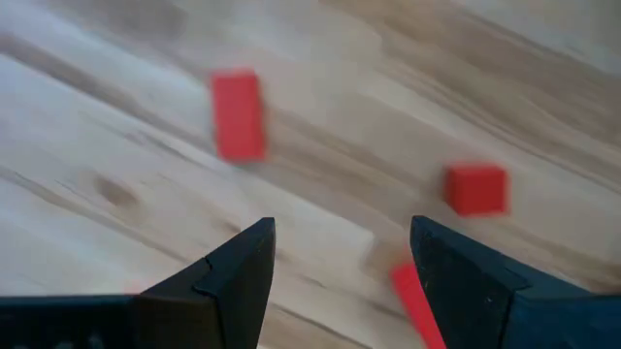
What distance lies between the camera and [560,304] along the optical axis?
49 mm

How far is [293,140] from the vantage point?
9.19 inches

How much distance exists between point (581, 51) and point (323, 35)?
0.167 metres

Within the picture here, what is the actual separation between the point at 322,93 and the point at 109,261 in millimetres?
232

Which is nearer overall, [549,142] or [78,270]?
[549,142]

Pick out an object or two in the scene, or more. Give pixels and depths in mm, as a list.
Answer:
- red cube (476, 189): 194 mm
- red bar (238, 114): 220 mm

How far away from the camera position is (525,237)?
224 mm

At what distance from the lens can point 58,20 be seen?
0.789 ft

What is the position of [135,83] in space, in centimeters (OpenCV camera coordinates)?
(-14.0, -7.0, 24.1)

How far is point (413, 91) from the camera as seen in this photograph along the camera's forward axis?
0.217 m

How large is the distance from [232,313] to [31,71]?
0.302 meters

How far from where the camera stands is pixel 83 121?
25.2cm

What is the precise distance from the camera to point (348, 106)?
0.225 meters

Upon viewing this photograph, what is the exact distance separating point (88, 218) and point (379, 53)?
27.1 centimetres

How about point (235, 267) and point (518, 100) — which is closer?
point (235, 267)

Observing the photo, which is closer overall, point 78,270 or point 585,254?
point 585,254

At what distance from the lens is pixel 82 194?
263 millimetres

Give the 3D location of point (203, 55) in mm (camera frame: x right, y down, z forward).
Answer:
(-84, -88, 231)
